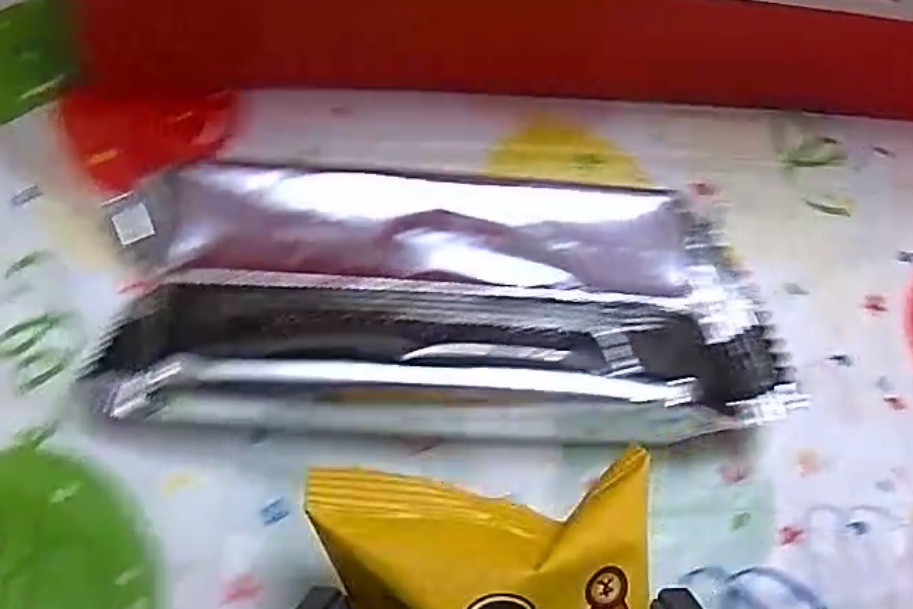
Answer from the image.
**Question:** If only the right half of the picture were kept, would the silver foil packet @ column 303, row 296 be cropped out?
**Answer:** Yes.

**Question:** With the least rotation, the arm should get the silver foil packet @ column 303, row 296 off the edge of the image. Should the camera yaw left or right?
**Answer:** Right.

